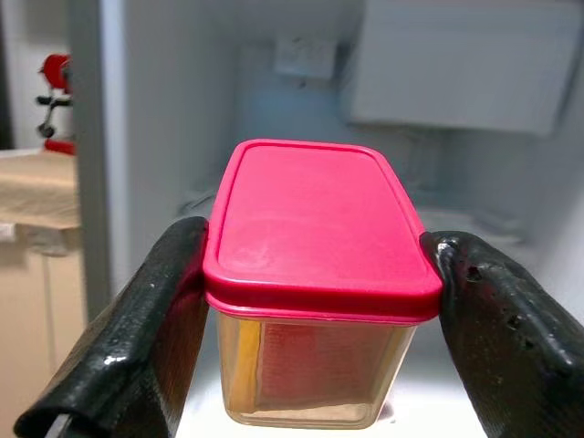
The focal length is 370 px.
How far off is the pink-lidded container at (318,238) from whoever took this picture?
Answer:
The range from the camera to the pink-lidded container at (318,238) is 9.4cm.
How far off is the spot at (514,288) from whoever took this picture?
Answer:
The range from the camera to the spot at (514,288) is 6.7cm.
How far off is the spot at (345,417) from whoever took this picture?
Answer:
The range from the camera to the spot at (345,417) is 11.2cm.
How far off is the spot at (113,34) from whoever took this picture?
Answer:
The range from the camera to the spot at (113,34) is 23.3cm.
How far off is the spot at (381,346) from whoever took this picture?
Answer:
The range from the camera to the spot at (381,346) is 8.9cm.
How far off is the spot at (522,63) from whoever took this picture?
Answer:
The range from the camera to the spot at (522,63) is 29.4cm.
Estimate how far from the lens the spot at (297,166) is.
Answer:
From the lens, the spot at (297,166) is about 12.9cm away.
